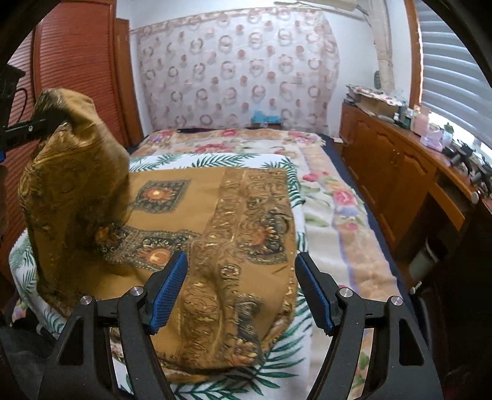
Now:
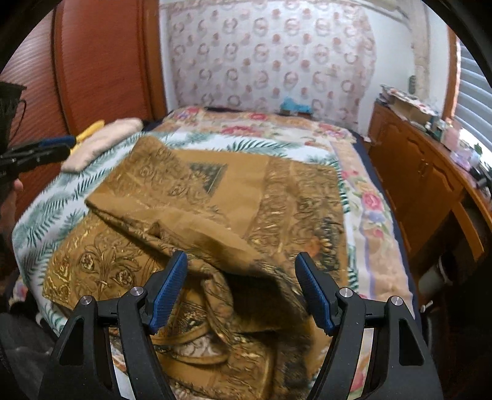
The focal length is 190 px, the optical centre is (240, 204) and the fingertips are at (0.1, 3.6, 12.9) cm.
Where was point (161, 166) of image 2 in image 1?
[135, 186]
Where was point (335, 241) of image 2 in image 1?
[279, 228]
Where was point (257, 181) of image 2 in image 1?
[214, 189]
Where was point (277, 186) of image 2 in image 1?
[231, 191]
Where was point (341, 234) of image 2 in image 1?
[287, 222]
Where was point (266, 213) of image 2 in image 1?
[220, 214]
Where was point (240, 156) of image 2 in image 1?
[201, 170]
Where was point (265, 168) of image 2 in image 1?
[221, 178]
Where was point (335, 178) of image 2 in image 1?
[284, 177]
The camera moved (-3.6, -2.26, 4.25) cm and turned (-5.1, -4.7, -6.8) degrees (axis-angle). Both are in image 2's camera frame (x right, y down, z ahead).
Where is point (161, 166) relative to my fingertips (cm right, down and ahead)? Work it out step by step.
Match in image 1: (135, 186)
Lens distortion: too large to triangulate
Depth by eye ≈ 26.1 cm
Right of the camera ≈ -11.7 cm
Down from the camera ≈ -5.6 cm
Offset = (right, down, depth) − fingertips = (-11.7, -5.6, 26.1) − (0.1, 3.6, 12.9) = (-11.8, -9.2, 13.2) cm
Between the fingers? no
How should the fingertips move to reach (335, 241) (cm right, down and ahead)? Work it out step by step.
Match in image 1: (279, 228)
Lens distortion: too large to triangulate
Depth by eye ≈ 17.6 cm
Right of the camera ≈ 9.8 cm
Down from the camera ≈ 3.8 cm
Offset = (right, down, depth) − fingertips = (9.8, 3.8, 17.6) − (0.1, 3.6, 12.9) = (9.7, 0.2, 4.7) cm
Between the fingers? no
